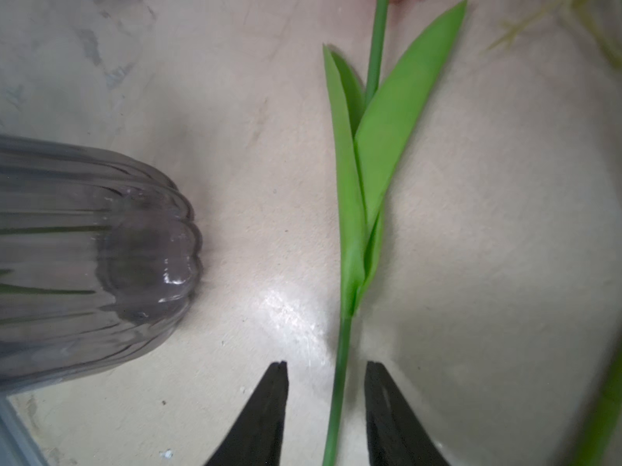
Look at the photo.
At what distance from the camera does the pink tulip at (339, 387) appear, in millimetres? Depth: 114 millimetres.
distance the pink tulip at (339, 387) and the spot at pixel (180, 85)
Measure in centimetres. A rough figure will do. The distance is about 18 centimetres.
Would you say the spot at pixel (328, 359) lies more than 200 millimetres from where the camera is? Nope
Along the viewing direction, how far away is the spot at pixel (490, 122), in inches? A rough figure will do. 4 inches, roughly.
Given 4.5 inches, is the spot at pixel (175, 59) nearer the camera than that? Nope
